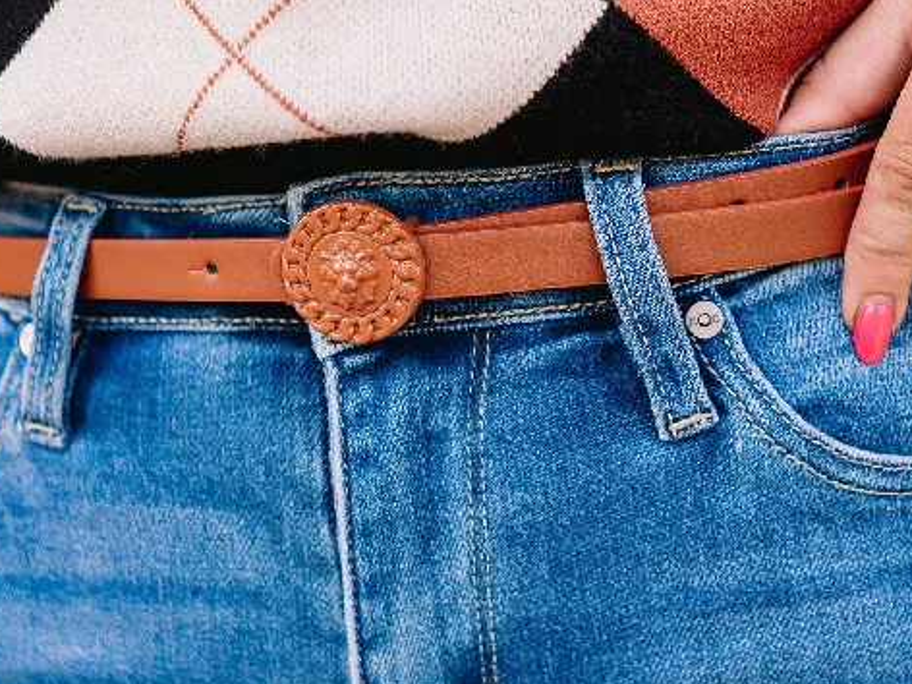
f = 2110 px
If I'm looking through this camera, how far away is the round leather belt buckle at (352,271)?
It's roughly 53.8 cm from the lens.

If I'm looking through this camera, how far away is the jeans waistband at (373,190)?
It's roughly 55.0 cm from the lens.

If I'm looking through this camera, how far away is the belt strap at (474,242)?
It's roughly 54.4 cm from the lens.

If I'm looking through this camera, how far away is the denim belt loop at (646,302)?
It's roughly 54.1 cm from the lens.

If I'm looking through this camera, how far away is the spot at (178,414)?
It's roughly 56.7 cm from the lens.

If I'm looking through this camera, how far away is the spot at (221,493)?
It's roughly 56.4 cm from the lens.

